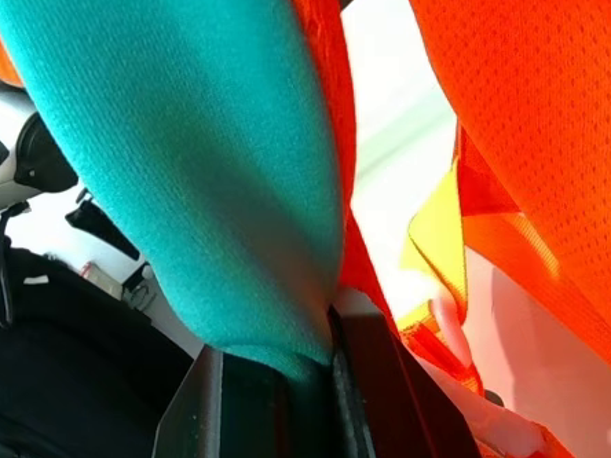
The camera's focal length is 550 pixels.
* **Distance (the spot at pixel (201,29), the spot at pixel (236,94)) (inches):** 0.3
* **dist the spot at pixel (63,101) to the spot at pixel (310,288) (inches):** 1.4
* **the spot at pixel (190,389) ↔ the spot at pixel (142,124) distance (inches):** 1.2
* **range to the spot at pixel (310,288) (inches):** 2.7
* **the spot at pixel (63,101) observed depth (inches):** 2.3
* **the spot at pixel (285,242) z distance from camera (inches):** 2.7
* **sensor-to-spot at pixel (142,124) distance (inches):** 2.4
